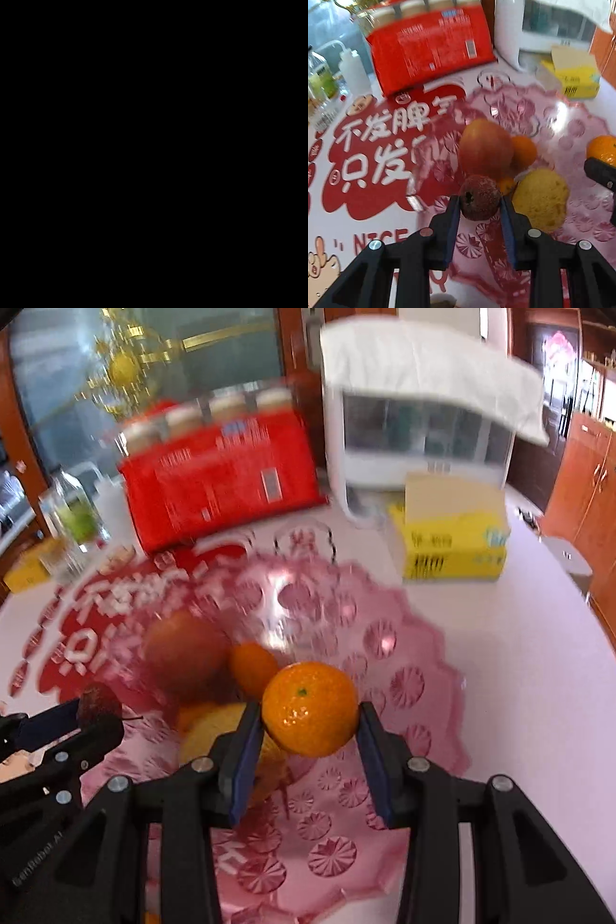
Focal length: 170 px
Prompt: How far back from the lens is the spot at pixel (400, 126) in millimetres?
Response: Roughly 294 millimetres.

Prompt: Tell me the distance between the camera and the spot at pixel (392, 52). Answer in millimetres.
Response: Its depth is about 278 millimetres.

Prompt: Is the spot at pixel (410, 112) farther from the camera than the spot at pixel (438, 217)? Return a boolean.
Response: True

